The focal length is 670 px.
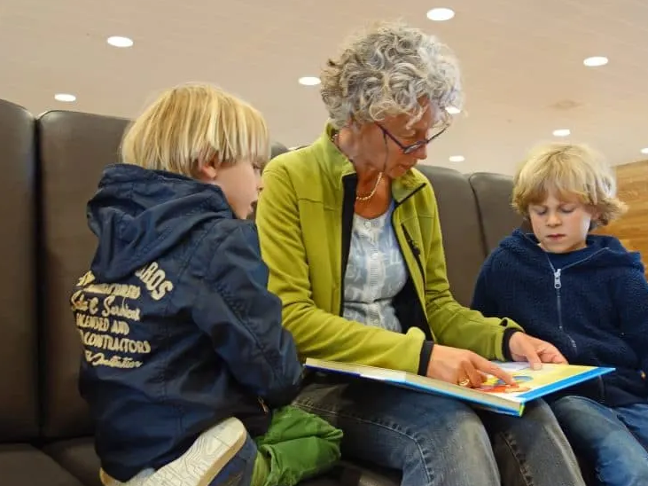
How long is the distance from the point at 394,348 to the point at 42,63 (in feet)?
13.7

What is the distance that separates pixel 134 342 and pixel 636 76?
479cm

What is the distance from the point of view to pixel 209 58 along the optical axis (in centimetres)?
448

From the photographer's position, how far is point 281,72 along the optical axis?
477 cm

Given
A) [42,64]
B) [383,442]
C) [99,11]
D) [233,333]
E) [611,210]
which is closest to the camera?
[233,333]

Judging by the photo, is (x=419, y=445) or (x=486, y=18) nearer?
(x=419, y=445)

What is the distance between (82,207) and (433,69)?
755 millimetres

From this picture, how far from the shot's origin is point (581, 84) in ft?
16.3

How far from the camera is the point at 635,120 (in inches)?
231

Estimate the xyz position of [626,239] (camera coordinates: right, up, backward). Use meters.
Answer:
(3.34, 0.04, -7.45)

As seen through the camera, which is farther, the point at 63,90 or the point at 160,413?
the point at 63,90

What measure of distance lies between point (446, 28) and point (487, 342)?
3.06 meters

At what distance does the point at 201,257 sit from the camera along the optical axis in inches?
35.8

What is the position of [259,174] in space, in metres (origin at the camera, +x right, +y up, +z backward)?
(-0.11, 0.12, -1.15)

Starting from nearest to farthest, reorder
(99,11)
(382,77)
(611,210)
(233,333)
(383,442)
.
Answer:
(233,333), (383,442), (382,77), (611,210), (99,11)

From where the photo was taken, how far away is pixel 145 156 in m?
1.04

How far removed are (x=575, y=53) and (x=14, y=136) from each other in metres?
3.91

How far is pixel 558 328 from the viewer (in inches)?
57.2

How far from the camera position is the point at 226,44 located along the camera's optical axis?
4238 mm

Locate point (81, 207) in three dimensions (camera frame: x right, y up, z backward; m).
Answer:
(-0.49, 0.07, -1.37)

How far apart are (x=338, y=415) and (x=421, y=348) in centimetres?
19

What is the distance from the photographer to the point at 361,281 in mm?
1313
